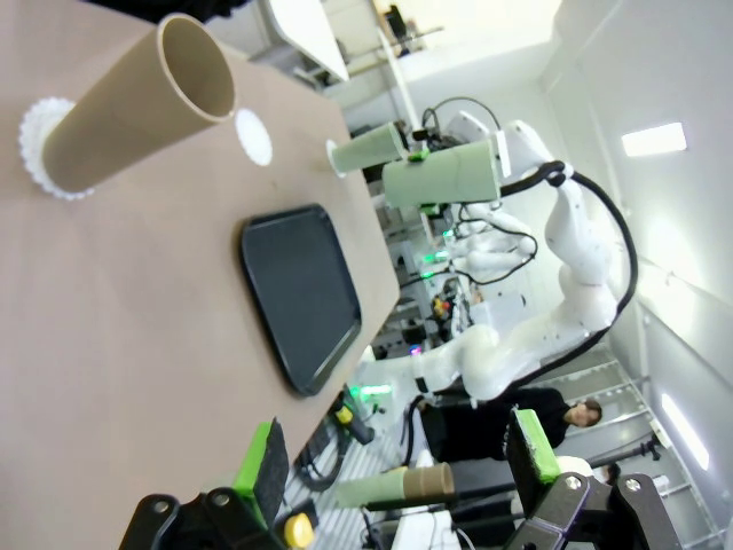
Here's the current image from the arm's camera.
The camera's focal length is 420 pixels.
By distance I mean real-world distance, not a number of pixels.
Point (588, 169) and point (591, 72) are 1.22 m apart.
For point (284, 205) versus point (672, 270), closer to the camera is point (284, 205).
The camera sees point (591, 72) at a depth of 3.22 m.
Point (588, 169) lies at roughly 4.13 m from the camera.
Given point (664, 382) and point (121, 517), the farther one from the lens is point (664, 382).
By my estimate, point (246, 321) is 0.49 m from the camera.
